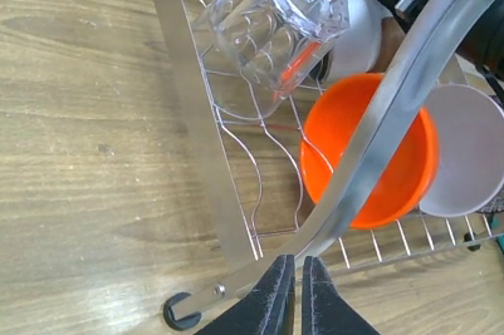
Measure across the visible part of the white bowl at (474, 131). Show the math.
True size ≈ 10.1 cm
Edge pixels: (464, 215), (471, 88)
Apparent size = √((471 − 464)² + (215 − 88)²) = 127 px
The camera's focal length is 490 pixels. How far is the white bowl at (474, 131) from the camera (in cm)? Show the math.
Depth = focal length × true size / apparent size = 490 × 10.1 / 127 = 39.0 cm
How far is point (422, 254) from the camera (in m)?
0.489
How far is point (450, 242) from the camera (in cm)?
54.3
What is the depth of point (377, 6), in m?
0.402
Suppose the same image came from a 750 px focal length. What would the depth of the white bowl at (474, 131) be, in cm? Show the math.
Depth = focal length × true size / apparent size = 750 × 10.1 / 127 = 59.6 cm
